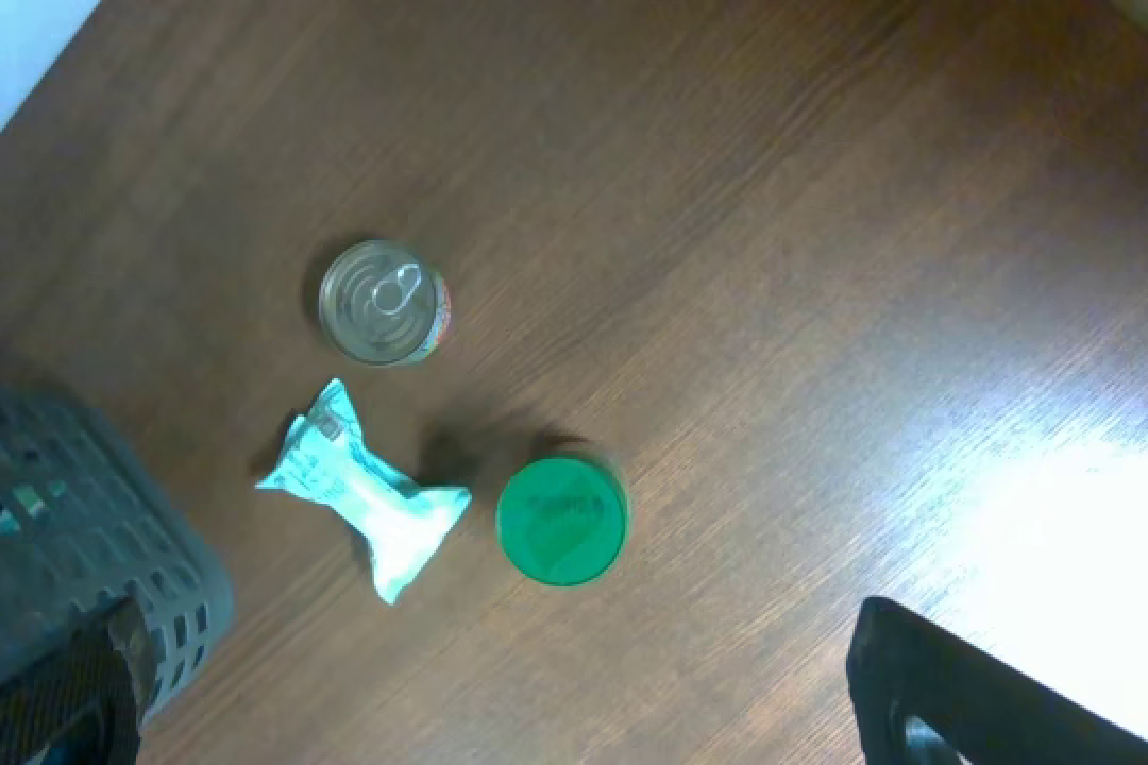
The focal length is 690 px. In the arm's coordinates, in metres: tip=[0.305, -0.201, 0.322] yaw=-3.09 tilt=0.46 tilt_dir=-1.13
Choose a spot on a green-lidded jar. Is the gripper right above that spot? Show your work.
Green-lidded jar: pixel (564, 498)
Where the gripper would land: (608, 436)
Gap right in the picture: about -0.018 m
Gap up in the picture: about -0.024 m
Picture right, in the arm's axes = (cos(yaw), sin(yaw)) = (cos(-3.09), sin(-3.09)) = (-0.999, -0.052)
Picture up, in the arm's axes = (-sin(yaw), cos(yaw)) = (0.052, -0.999)
Move = gap right * picture right + gap up * picture up = -0.018 * (-0.999, -0.052) + (-0.024) * (0.052, -0.999) = (0.017, 0.025) m
Target = tip + move = (0.305, -0.201) + (0.017, 0.025) = (0.322, -0.176) m
Length of the move = sqrt(0.017^2 + 0.025^2) = 0.030 m
Lined up (within 0.02 m)? 0.030 >= 0.02, so no
